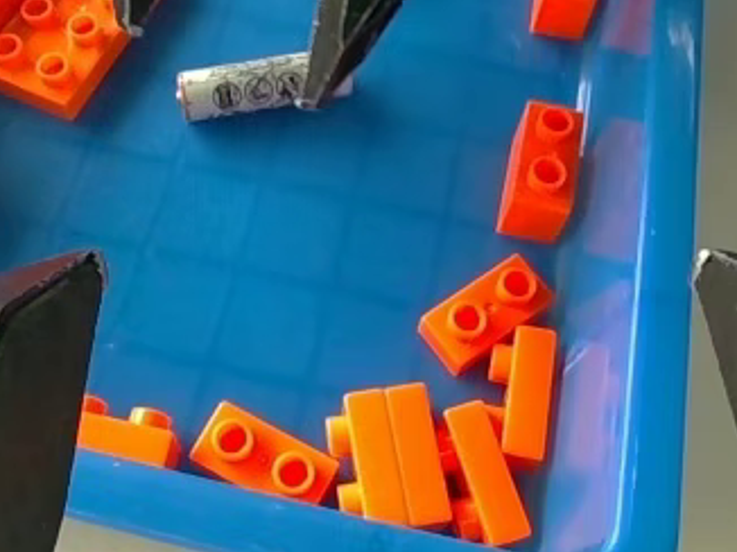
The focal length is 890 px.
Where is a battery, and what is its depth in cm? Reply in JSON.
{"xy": [267, 82], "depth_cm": 22.9}
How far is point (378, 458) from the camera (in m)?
0.183
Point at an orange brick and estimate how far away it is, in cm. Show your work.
Location: (247, 451)
Opposite edges: (203, 428), (324, 493)
Span in the image = sqrt((324 - 203)^2 + (493 - 428)^2) = 137 px
Physical span: about 2.9 cm
Distance from the camera = focal length * physical span / span in the image = 890 * 2.9 / 137 = 18.8 cm
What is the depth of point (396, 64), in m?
0.246
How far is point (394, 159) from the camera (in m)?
0.233
